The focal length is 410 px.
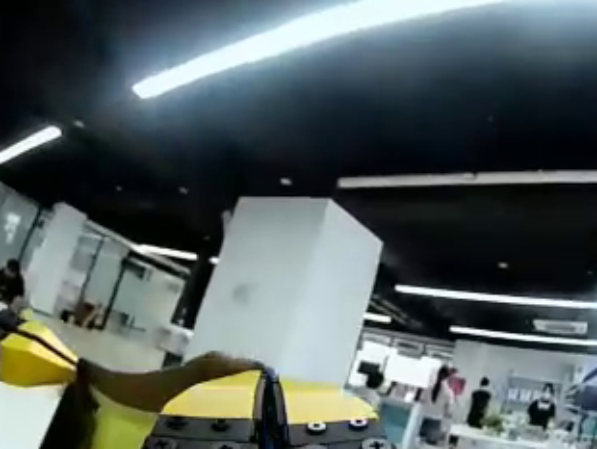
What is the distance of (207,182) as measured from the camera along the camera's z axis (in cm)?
403.2

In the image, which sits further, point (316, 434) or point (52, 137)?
point (52, 137)

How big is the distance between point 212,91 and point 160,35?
22.50 inches

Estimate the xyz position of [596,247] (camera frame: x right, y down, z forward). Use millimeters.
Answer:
(2812, 266, 3100)

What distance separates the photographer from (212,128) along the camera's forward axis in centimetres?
317.8

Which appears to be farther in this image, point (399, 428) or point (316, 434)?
point (399, 428)

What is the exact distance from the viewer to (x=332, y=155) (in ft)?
10.223

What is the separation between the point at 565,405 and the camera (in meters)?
4.364

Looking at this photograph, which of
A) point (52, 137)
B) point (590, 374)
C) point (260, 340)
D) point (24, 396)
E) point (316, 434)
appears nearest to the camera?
point (316, 434)

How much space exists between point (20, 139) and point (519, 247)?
233.77 inches

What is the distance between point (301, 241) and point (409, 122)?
1291 millimetres

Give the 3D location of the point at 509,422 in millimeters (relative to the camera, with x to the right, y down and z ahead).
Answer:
(2836, 2669, 4459)

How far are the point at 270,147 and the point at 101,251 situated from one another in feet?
12.563

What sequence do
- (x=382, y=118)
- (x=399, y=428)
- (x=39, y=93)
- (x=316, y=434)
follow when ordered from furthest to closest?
(x=39, y=93), (x=382, y=118), (x=399, y=428), (x=316, y=434)

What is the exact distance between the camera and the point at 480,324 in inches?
219.10

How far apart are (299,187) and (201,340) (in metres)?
1.594

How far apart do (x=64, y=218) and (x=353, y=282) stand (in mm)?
4426

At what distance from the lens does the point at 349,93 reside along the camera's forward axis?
2.481 meters

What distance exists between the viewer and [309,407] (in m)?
0.091

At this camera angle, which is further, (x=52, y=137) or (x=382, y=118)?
(x=52, y=137)

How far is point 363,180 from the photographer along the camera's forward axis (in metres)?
3.248

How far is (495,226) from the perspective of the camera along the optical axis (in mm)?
3348

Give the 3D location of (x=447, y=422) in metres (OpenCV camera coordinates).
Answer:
(1.717, 2.265, 4.037)
